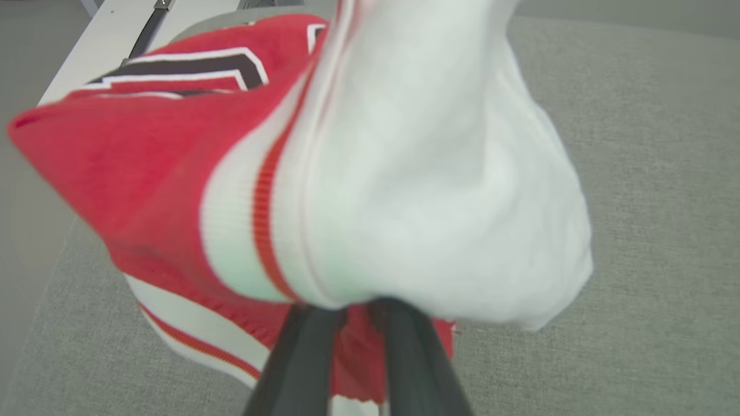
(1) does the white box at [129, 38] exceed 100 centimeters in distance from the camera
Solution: No.
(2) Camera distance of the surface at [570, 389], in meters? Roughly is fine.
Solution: The depth of the surface at [570, 389] is 0.17 meters.
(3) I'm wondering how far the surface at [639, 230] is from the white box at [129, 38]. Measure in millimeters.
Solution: A string stretched from the white box at [129, 38] to the surface at [639, 230] would measure 714 millimeters.
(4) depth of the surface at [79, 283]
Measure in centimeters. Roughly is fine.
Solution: From the viewpoint of this photo, the surface at [79, 283] is 20 centimeters away.
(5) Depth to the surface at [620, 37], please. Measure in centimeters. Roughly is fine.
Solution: The camera sees the surface at [620, 37] at a depth of 27 centimeters.
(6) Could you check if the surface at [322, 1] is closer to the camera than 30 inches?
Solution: Yes.
